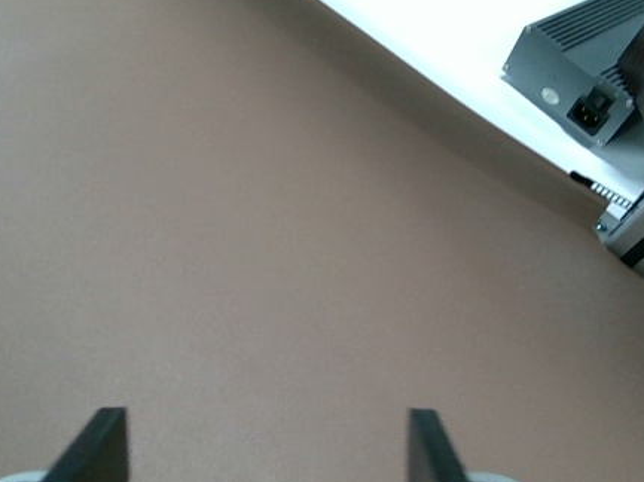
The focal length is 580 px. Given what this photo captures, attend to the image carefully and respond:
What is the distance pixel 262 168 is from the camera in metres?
0.412

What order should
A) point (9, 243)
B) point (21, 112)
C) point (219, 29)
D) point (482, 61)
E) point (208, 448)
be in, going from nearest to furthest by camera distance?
1. point (208, 448)
2. point (9, 243)
3. point (21, 112)
4. point (219, 29)
5. point (482, 61)

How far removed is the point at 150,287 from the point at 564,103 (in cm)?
38.3

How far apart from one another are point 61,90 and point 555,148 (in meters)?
0.406

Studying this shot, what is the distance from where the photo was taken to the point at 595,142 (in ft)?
1.638

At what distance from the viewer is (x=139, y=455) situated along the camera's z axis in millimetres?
290

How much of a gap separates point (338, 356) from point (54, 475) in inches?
9.11

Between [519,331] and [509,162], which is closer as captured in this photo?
[519,331]

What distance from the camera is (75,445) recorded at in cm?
13.2

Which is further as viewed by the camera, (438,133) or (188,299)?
(438,133)

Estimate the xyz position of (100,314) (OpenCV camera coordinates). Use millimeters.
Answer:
(-127, 42, 327)

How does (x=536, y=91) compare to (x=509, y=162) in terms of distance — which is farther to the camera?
(x=536, y=91)

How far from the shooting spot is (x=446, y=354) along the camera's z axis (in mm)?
355

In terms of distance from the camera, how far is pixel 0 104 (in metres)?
0.400

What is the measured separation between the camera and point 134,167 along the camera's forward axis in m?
0.391

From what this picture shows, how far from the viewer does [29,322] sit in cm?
31.6

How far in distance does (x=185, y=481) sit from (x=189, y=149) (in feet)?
0.730

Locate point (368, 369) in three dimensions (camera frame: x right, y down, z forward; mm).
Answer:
(27, 74, 340)

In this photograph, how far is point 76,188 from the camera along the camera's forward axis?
1.221ft

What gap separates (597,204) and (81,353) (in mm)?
378

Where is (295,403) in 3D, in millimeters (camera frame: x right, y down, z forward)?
(-15, 89, 320)

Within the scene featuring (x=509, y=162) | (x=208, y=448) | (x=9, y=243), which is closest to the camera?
(x=208, y=448)

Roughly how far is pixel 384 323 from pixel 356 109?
192mm
